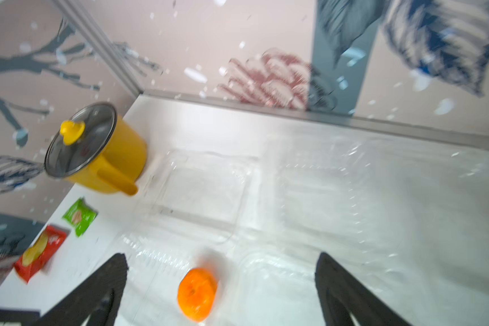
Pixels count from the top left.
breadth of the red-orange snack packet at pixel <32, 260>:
0.043 m
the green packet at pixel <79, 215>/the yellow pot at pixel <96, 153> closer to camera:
The yellow pot
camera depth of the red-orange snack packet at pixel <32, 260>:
0.392 m
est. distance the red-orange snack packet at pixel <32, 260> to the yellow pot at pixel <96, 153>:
0.265 m
